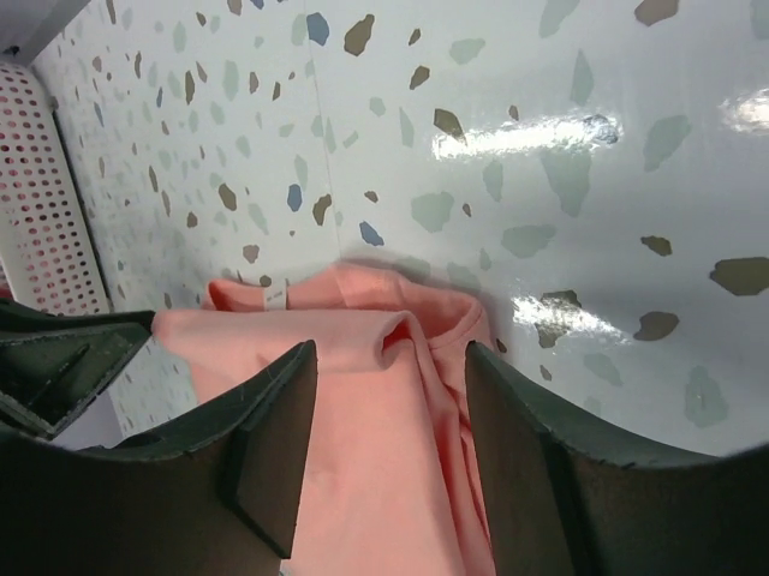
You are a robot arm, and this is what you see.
1. How far off is the cloth at <391, 504> from the hand's fingertips? Roughly is fine.
Roughly 4 inches.
